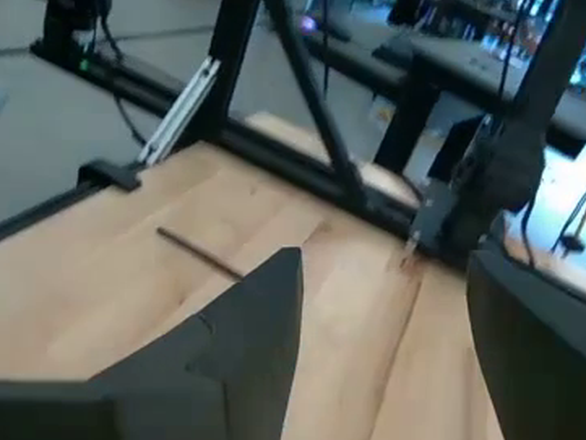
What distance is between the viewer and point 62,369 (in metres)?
0.373

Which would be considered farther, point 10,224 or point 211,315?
point 10,224

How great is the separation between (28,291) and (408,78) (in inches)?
35.27

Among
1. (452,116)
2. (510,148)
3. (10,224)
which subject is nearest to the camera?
(10,224)

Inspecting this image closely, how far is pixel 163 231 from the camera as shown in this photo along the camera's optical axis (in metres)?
0.526

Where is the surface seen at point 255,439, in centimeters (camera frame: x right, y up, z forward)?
(-0.5, -3.0, 7.3)

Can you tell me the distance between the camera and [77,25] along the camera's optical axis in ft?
2.408

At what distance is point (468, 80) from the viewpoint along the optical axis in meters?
1.021

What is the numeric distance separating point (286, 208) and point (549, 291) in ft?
1.834

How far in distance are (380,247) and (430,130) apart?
63.5cm

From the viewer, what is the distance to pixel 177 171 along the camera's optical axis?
628 mm

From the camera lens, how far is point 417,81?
1.097 meters

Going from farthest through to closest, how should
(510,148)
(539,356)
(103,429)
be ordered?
(510,148), (539,356), (103,429)

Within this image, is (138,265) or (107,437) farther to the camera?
(138,265)

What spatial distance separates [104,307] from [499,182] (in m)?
0.422

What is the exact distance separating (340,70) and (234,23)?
23.03 inches

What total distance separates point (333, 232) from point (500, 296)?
54.1 cm

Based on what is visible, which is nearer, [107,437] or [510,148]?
[107,437]

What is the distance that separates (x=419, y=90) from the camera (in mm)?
1103

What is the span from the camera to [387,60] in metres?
1.181

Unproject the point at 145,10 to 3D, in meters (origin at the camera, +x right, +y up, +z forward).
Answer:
(-1.095, 1.571, 3.996)

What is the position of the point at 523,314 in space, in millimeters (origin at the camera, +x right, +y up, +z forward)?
(36, -15, 79)

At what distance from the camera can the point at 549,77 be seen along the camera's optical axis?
1.749 feet
